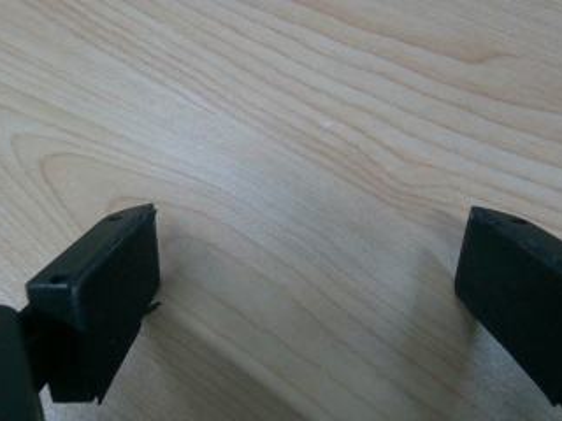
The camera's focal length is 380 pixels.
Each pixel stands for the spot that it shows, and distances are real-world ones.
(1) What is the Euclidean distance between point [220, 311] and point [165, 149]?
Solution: Close to 6 centimetres.
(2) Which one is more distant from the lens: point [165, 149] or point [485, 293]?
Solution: Looks like point [165, 149].
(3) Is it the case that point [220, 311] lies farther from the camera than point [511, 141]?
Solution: no
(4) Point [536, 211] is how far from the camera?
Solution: Depth: 12 centimetres.
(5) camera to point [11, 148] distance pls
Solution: Somewhere near 12 centimetres.
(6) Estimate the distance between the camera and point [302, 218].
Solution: It's roughly 11 centimetres from the lens.
